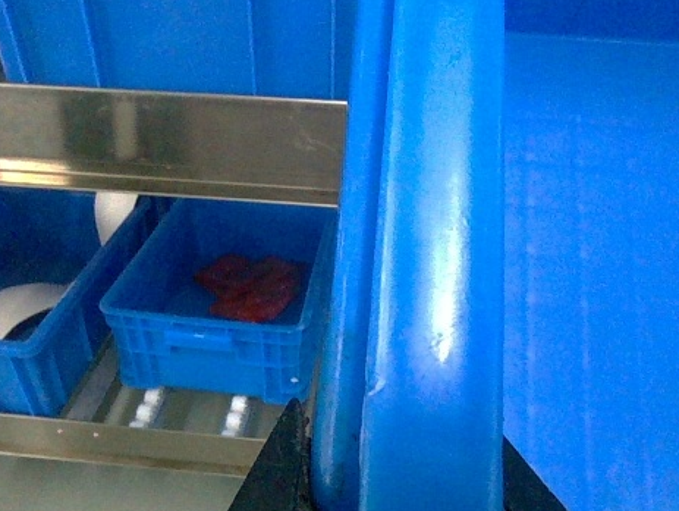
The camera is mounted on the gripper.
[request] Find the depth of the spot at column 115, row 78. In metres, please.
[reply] 0.510 m
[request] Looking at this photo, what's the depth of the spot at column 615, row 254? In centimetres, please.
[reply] 24.9 cm
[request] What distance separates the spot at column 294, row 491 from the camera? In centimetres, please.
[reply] 7.5 cm
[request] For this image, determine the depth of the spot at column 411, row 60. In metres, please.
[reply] 0.085 m
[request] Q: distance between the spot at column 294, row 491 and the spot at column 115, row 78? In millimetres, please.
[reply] 505 mm
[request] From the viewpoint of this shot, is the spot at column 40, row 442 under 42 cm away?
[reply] no
